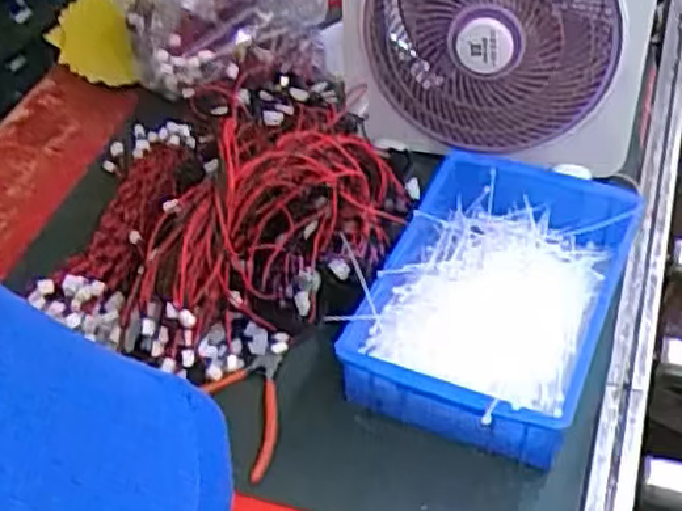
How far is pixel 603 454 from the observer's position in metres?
0.838

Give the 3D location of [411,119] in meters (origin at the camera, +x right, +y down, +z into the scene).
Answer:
(0.079, -0.152, 1.060)

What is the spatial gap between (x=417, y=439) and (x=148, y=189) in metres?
0.406

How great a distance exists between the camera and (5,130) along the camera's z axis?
118.3 cm

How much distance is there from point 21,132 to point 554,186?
0.656 meters

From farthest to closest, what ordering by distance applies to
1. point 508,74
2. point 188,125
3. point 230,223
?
point 188,125 → point 508,74 → point 230,223

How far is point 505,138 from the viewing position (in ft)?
3.355

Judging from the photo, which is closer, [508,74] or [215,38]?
[508,74]

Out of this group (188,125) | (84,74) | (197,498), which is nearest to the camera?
(197,498)

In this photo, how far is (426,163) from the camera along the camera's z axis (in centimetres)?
108.6

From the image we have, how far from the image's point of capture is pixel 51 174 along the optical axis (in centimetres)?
113.4

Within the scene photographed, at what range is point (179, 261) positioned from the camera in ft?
2.772

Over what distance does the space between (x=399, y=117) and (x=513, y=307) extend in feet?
1.008

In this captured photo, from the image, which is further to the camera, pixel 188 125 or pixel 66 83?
pixel 66 83

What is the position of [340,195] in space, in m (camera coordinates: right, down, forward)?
(-0.001, -0.056, 0.883)

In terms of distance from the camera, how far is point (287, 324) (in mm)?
901

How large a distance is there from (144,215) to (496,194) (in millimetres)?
367

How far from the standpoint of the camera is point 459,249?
891 mm

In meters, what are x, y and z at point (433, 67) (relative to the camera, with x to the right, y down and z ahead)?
(0.105, -0.213, 1.068)

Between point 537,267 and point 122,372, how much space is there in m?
0.600

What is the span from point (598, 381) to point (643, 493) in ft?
0.377

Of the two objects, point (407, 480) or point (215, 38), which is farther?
point (215, 38)

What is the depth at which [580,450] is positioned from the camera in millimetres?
819
